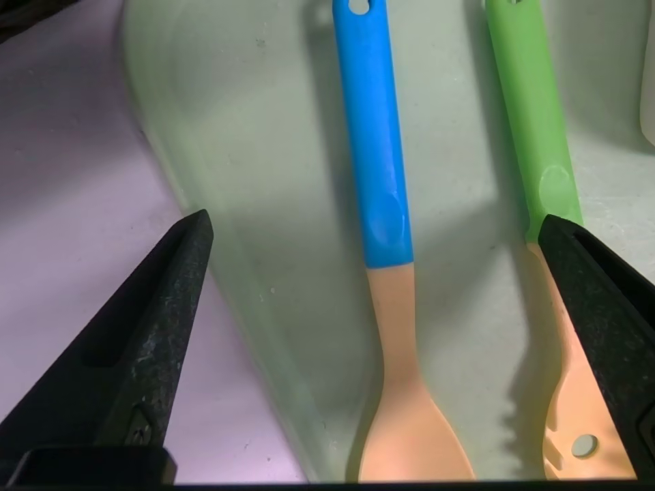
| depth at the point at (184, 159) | 13.6 cm |
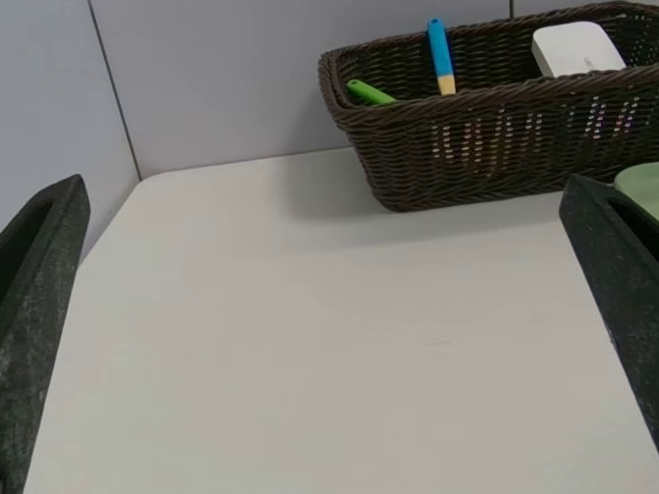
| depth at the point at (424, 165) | 49.0 cm |
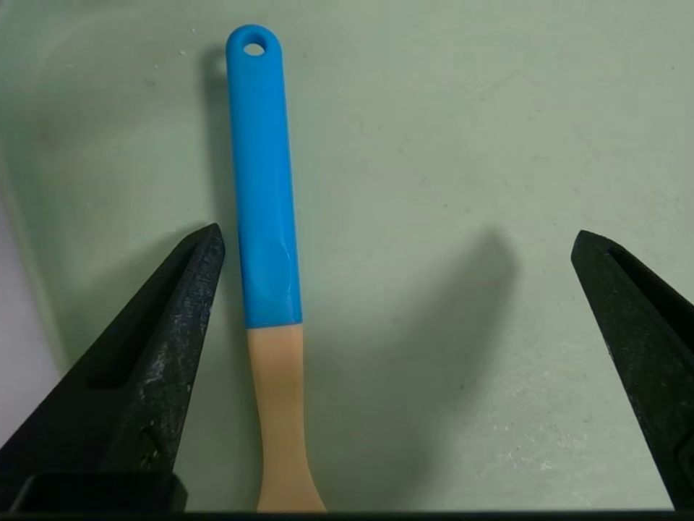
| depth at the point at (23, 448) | 6.4 cm |
